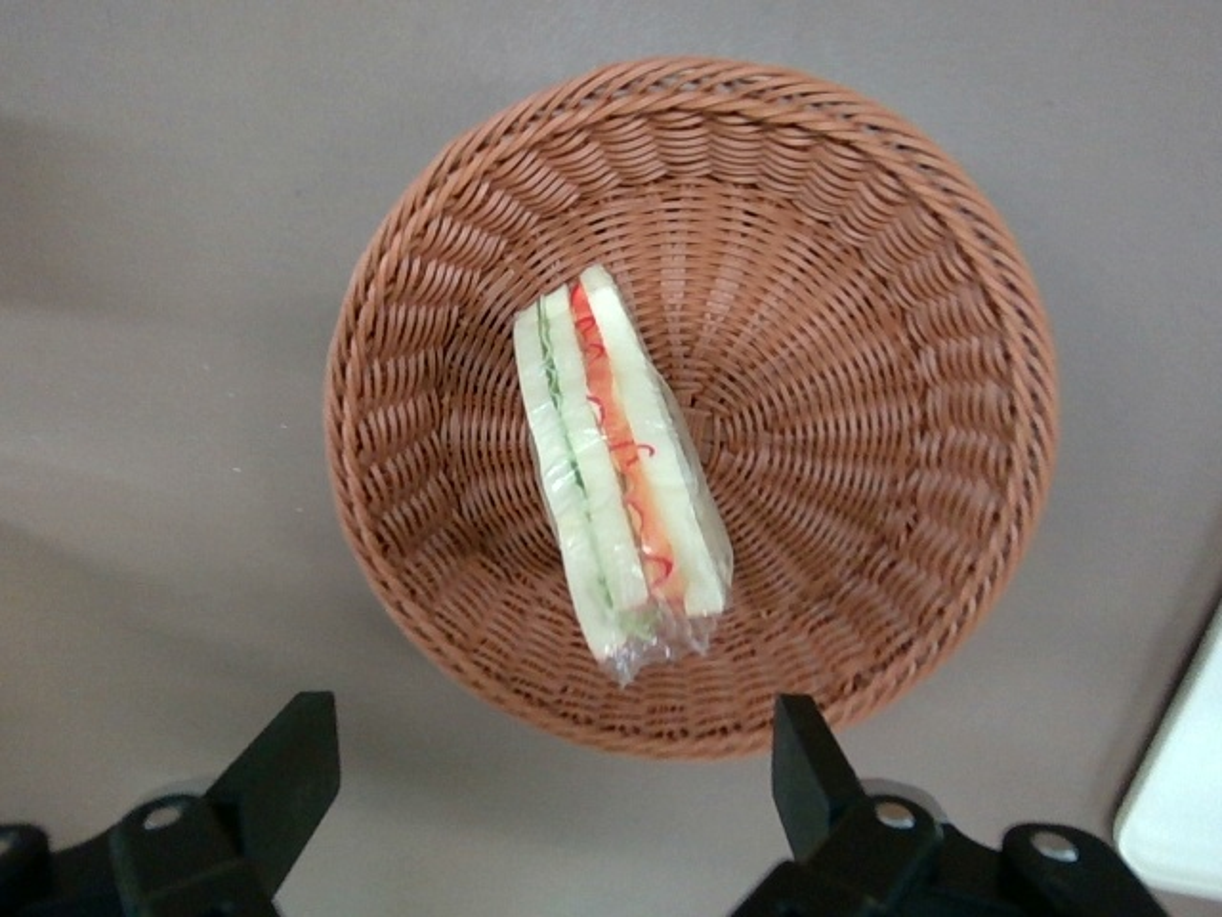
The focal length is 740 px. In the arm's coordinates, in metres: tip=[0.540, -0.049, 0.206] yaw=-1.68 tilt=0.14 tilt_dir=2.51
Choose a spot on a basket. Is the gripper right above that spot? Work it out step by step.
Basket: pixel (829, 291)
Going straight down, the gripper lands at: (597, 547)
Gap right in the image ≈ 0.093 m
Gap up in the image ≈ 0.079 m
Image right, in the arm's axes = (cos(yaw), sin(yaw)) = (cos(-1.68), sin(-1.68)) = (-0.109, -0.994)
Image up, in the arm's axes = (-sin(yaw), cos(yaw)) = (0.994, -0.109)
Move = gap right · image right + gap up · image up = 0.093 · (-0.109, -0.994) + 0.079 · (0.994, -0.109) = (0.068, -0.101) m
New position = tip + move = (0.540, -0.049) + (0.068, -0.101) = (0.608, -0.150) m
Length of the move = √(0.068² + (-0.101)²) = 0.122 m
Lined up (within 0.02 m)? 0.122 ≥ 0.02, so no
